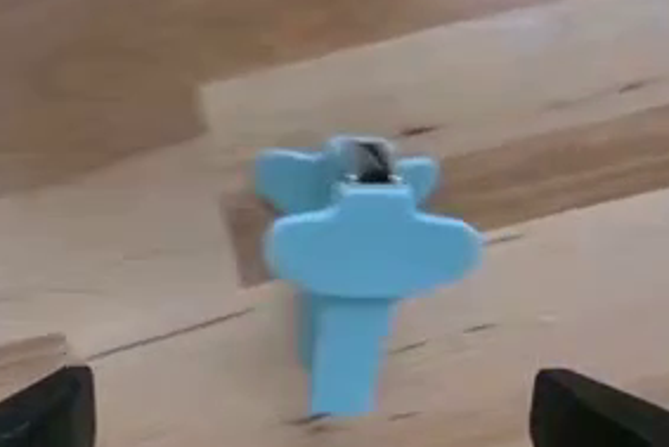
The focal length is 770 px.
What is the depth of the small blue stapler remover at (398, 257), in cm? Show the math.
Real size ≈ 3.4 cm
Edge pixels: (292, 287), (482, 235)
Size in the image = √((482 - 292)² + (287 - 235)²) = 197 px
Distance from the camera = focal length × real size / size in the image = 770 × 3.4 / 197 = 13.3 cm
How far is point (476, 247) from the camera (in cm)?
13.4
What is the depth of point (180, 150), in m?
0.151
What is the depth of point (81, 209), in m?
0.154
